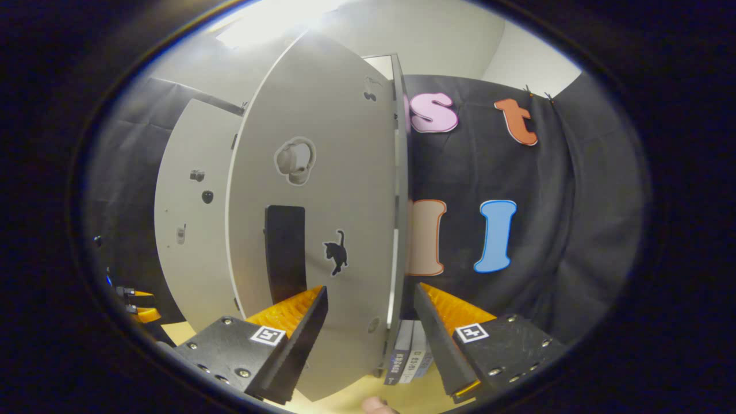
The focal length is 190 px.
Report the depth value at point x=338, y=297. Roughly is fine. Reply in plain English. In this image, the depth of point x=338, y=297 is roughly 8 in.
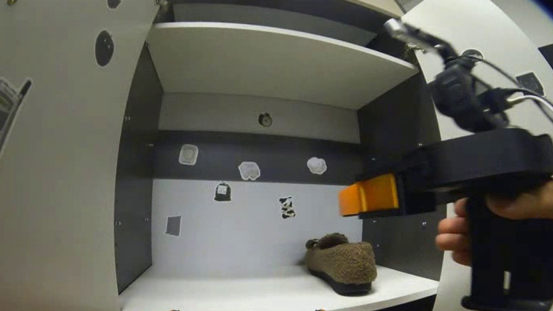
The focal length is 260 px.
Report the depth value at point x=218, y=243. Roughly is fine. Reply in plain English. In this image, the depth of point x=218, y=243 is roughly 19 in.
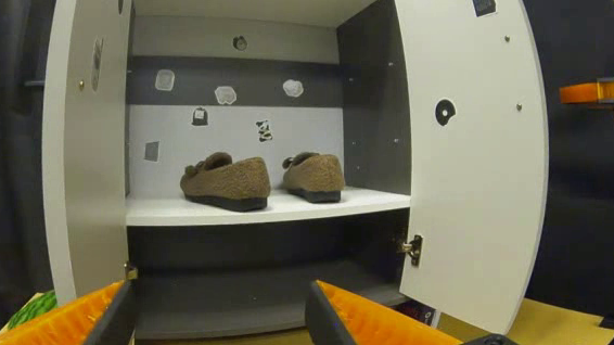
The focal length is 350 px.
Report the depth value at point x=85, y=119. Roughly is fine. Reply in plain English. In this image, the depth of point x=85, y=119 is roughly 8 in.
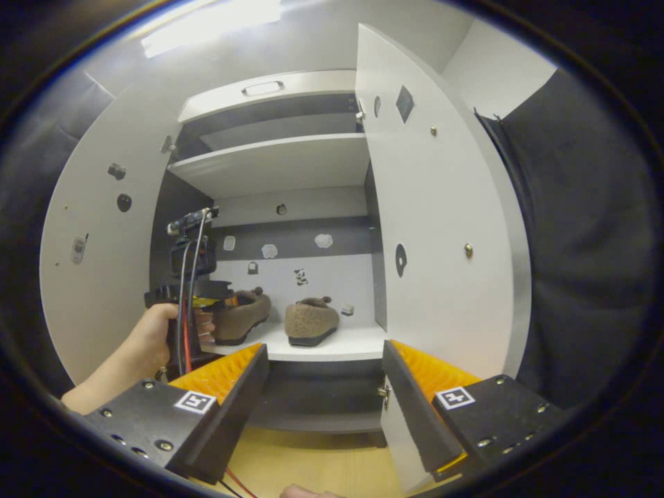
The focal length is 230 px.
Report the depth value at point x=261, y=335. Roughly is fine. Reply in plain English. In this image, the depth of point x=261, y=335 is roughly 18 in.
